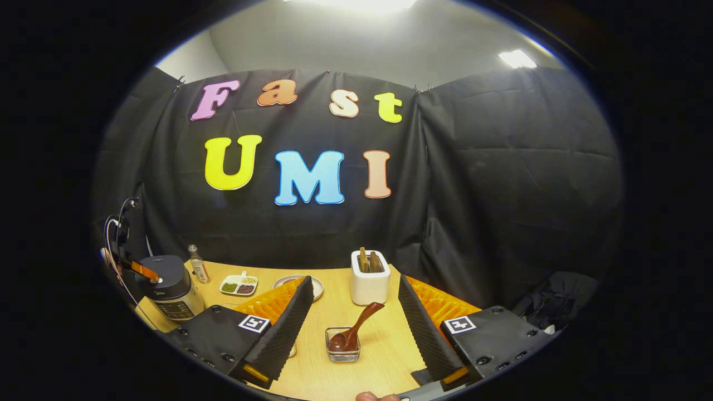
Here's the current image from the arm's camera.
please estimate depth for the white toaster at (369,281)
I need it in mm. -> Maybe 519mm.
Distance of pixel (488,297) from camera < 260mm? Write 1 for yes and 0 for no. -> 0
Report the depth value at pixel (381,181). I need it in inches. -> About 40.1in.
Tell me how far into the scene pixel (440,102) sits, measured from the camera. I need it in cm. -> 92.4cm, roughly.
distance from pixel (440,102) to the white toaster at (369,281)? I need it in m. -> Roughly 1.235m in a straight line.
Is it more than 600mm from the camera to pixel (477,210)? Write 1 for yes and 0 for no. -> 1
